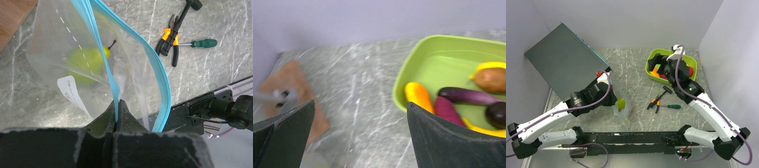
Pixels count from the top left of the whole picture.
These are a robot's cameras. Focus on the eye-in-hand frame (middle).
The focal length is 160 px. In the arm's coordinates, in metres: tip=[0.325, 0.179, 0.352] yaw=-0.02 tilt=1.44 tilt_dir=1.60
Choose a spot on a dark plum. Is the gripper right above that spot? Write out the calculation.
Dark plum: at (501, 114)
Spot straight below the gripper: (406, 154)
Error right in the picture ≈ 0.227 m
Error up in the picture ≈ 0.066 m
Picture right, in the arm's axes = (cos(yaw), sin(yaw)) = (cos(-0.02), sin(-0.02)) = (1.000, -0.020)
Picture up, in the arm's axes = (-sin(yaw), cos(yaw)) = (0.020, 1.000)
Move = error right * picture right + error up * picture up = 0.227 * (1.000, -0.020) + 0.066 * (0.020, 1.000) = (0.228, 0.061) m
New position = tip + move = (0.325, 0.179) + (0.228, 0.061) = (0.553, 0.240) m
Length of the move = sqrt(0.228^2 + 0.061^2) = 0.236 m
Lined up (within 0.02 m)? 0.236 >= 0.02, so no
